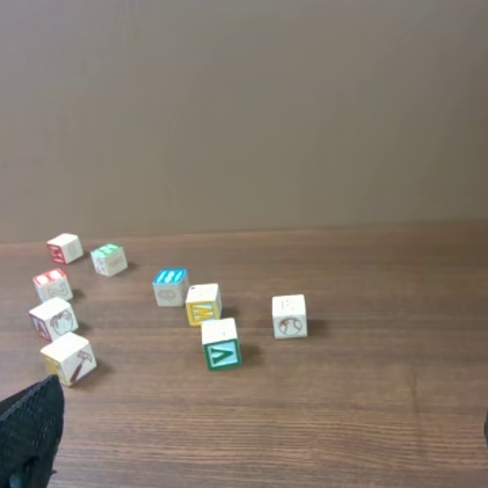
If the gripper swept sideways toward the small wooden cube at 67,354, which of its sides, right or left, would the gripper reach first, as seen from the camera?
Right.
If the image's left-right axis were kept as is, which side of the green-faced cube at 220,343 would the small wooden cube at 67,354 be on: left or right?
Left.
